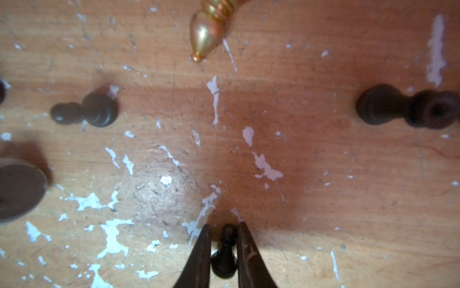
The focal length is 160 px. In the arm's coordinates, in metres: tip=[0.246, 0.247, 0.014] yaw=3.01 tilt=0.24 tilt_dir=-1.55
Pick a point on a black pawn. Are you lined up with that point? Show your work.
Black pawn: pixel (224, 262)
Going straight down, the gripper lands at: (225, 232)
Error right in the picture: about 0.000 m
Error up in the picture: about -0.006 m
Picture right, in the arm's axes = (cos(yaw), sin(yaw)) = (cos(3.01), sin(3.01)) = (-0.991, 0.131)
Picture up, in the arm's axes = (-sin(yaw), cos(yaw)) = (-0.131, -0.991)
Move = error right * picture right + error up * picture up = 0.000 * (-0.991, 0.131) + (-0.006) * (-0.131, -0.991) = (0.001, 0.006) m
New position = tip + move = (0.246, 0.247) + (0.001, 0.006) = (0.247, 0.253) m
Distance to move = sqrt(0.001^2 + 0.006^2) = 0.006 m
Lined up (within 0.02 m)? 0.006 < 0.02, so yes
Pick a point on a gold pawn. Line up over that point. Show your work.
Gold pawn: pixel (209, 19)
Going straight down, the gripper lands at: (225, 232)
Error right in the picture: about -0.006 m
Error up in the picture: about 0.100 m
Picture right, in the arm's axes = (cos(yaw), sin(yaw)) = (cos(3.01), sin(3.01)) = (-0.991, 0.131)
Picture up, in the arm's axes = (-sin(yaw), cos(yaw)) = (-0.131, -0.991)
Move = error right * picture right + error up * picture up = -0.006 * (-0.991, 0.131) + 0.100 * (-0.131, -0.991) = (-0.007, -0.100) m
New position = tip + move = (0.246, 0.247) + (-0.007, -0.100) = (0.239, 0.147) m
Distance to move = sqrt((-0.007)^2 + (-0.100)^2) = 0.100 m
Lined up before moving (within 0.02 m)? 0.100 >= 0.02, so no
